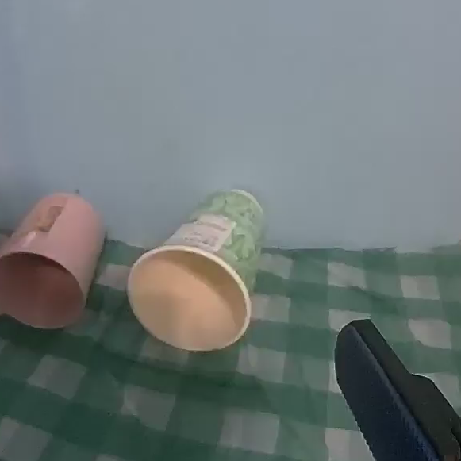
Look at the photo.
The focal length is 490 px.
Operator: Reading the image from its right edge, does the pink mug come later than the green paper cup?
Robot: yes
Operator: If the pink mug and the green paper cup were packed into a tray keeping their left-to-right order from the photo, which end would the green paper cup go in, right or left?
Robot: right
